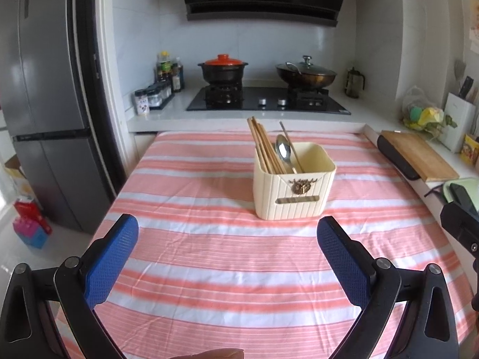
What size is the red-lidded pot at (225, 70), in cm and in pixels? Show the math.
Physical size ≈ 20.0 cm
Opposite edges: (201, 68), (243, 69)
Apparent size = sqrt((243 - 201)^2 + (69 - 68)^2) = 42 px
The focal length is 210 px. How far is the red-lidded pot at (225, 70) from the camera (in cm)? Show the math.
Distance from the camera = focal length * physical size / apparent size = 210 * 20.0 / 42 = 100.0 cm
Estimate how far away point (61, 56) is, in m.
0.63
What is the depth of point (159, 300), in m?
0.29
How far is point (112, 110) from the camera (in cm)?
75.0
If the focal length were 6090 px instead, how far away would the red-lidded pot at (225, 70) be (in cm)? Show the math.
Distance from the camera = focal length * physical size / apparent size = 6090 * 20.0 / 42 = 2900.0 cm
